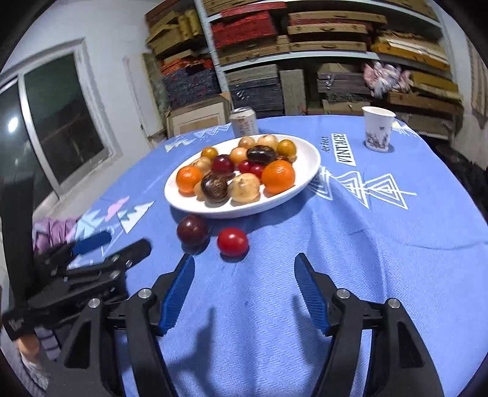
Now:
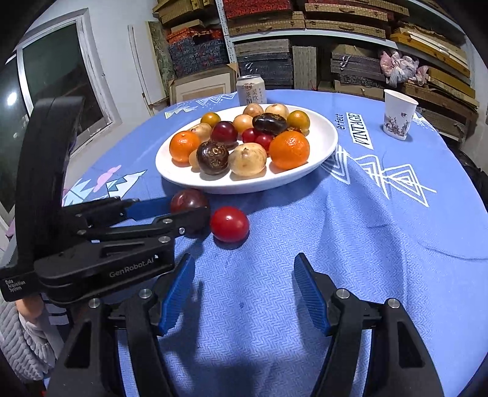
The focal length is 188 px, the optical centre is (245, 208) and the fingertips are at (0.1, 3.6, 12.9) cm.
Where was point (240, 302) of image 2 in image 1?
[244, 301]
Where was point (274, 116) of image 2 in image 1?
[264, 148]
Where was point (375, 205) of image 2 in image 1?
[354, 214]
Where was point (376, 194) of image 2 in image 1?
[354, 206]
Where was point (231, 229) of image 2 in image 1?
[234, 246]
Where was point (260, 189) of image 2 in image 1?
[256, 211]
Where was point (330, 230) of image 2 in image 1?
[315, 239]
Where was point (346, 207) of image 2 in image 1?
[329, 220]
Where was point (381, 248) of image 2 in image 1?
[361, 250]
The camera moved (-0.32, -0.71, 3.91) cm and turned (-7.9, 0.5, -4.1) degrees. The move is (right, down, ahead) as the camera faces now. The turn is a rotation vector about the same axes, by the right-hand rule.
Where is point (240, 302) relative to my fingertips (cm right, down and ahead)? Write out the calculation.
In image 1: (244, 301)
Lens distortion: small
With the camera's turn undone = (244, 301) rotated by (7.9, -0.5, 4.1) degrees = (237, 270)
Disparity in y = 270 - 302 = -32 px
Pixels from centre = 270 - 208 = 62 px
Depth = (focal length * move down - pixels from centre * move ahead) / disparity = (188 * (-0.71) - 62 * 3.91) / (-32) = (-133.48 - 242.42) / (-32) = -375.9 / (-32) = 11.7 cm
Right of the camera ≈ -0.3 cm
Down from the camera ≈ 6.4 cm
Offset = (right, down, depth) - fingertips = (-0.3, 6.4, 11.7) - (0.1, 3.6, 12.9) = (-0.4, 2.8, -1.2) cm
If I closed now, would that point be between the fingertips? no
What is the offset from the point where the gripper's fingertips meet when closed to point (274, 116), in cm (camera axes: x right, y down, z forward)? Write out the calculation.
In image 1: (264, 148)
Lens distortion: small
With the camera's turn undone = (264, 148) rotated by (7.9, -0.5, 4.1) degrees = (269, 120)
Disparity in x = 269 - 274 = -5 px, too small to triangulate
Estimated depth ≈ 22.9 cm
Right of the camera ≈ 3.9 cm
Down from the camera ≈ -12.3 cm
Offset = (right, down, depth) - fingertips = (3.9, -12.3, 22.9) - (0.1, 3.6, 12.9) = (3.8, -15.9, 10.0) cm
If I closed now, would that point be between the fingertips? no
